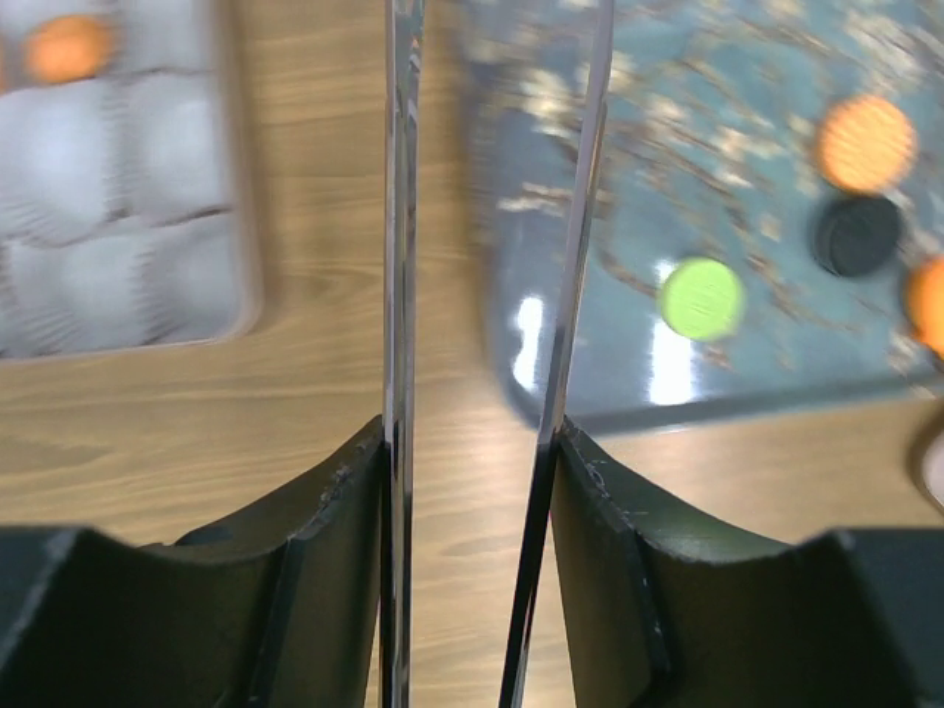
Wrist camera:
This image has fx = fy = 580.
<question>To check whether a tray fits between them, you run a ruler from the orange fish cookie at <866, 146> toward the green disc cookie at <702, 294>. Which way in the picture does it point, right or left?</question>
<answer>left</answer>
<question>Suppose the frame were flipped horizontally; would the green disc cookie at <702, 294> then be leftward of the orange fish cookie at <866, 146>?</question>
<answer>no</answer>
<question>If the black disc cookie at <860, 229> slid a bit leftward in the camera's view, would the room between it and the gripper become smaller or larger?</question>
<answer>smaller</answer>
